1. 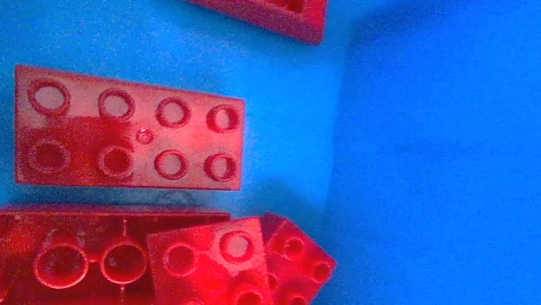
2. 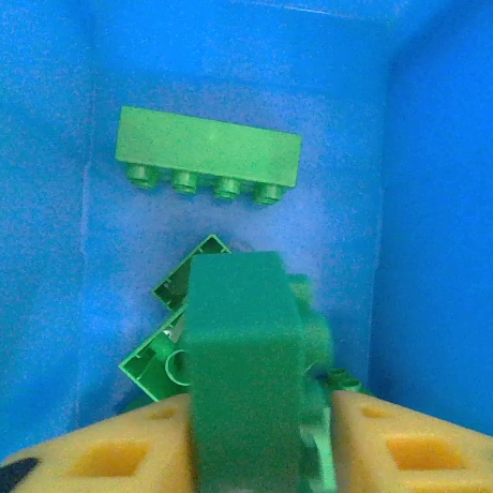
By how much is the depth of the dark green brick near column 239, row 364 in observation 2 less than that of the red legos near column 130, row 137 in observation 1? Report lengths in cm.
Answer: 5.0 cm
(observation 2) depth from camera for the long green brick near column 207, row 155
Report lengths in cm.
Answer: About 14.6 cm
